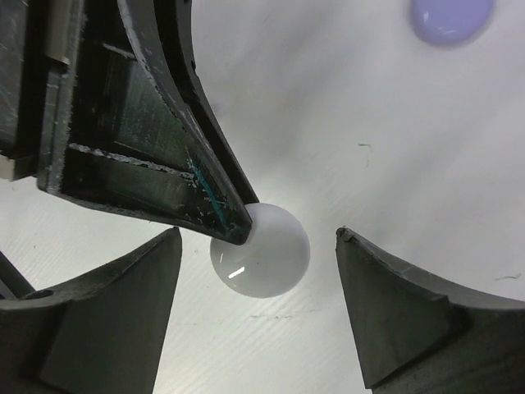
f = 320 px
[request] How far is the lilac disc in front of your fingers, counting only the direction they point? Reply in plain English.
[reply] I'd say 13.1cm.
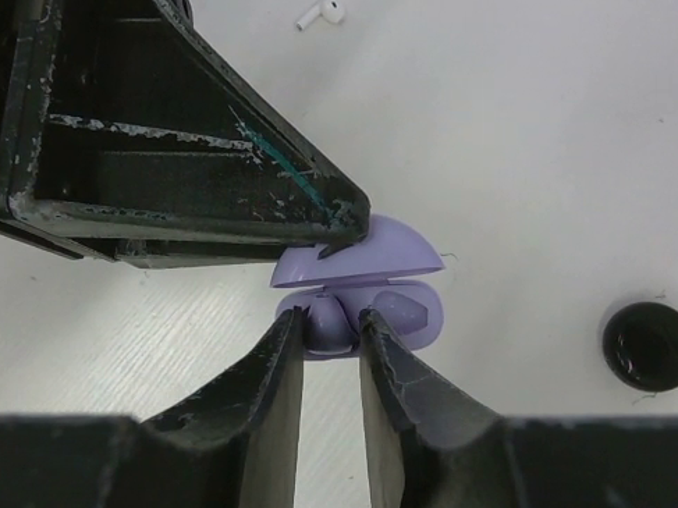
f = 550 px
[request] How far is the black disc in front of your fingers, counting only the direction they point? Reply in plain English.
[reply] I'd say 6.6cm.
